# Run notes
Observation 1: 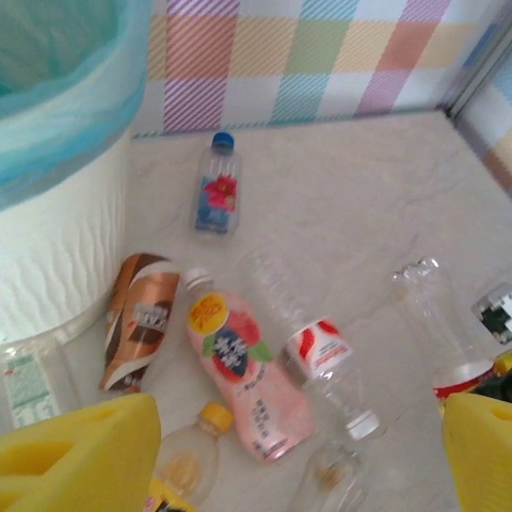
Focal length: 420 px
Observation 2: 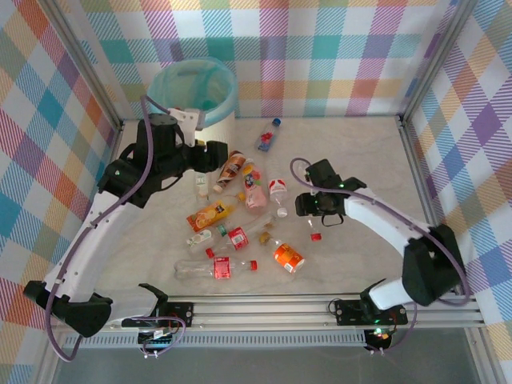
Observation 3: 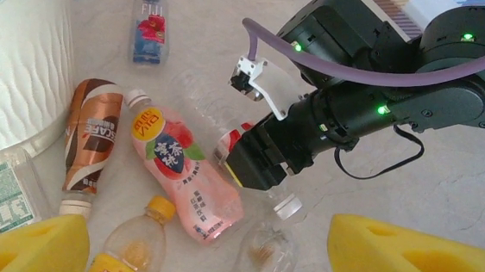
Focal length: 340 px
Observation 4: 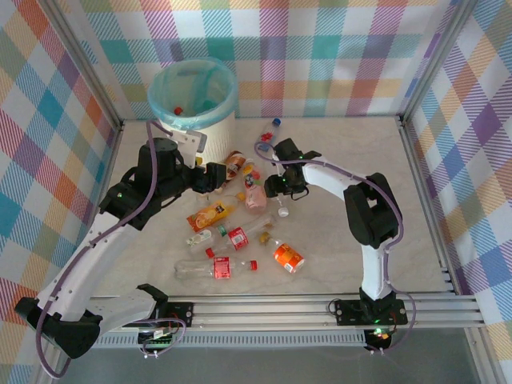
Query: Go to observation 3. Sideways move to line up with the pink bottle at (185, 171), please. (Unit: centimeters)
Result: left by 2.3 cm
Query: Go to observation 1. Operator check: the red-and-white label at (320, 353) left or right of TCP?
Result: right
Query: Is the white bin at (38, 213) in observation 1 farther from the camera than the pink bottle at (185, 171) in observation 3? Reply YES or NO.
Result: NO
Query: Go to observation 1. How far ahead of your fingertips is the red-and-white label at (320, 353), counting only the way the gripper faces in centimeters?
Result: approx. 27.0 cm
